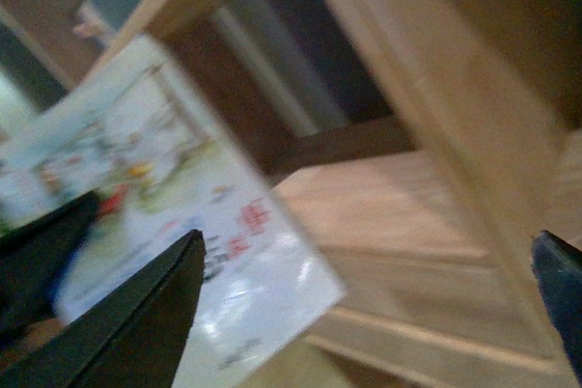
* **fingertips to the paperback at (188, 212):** 15.1 cm
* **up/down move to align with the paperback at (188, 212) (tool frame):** 7.0 cm down
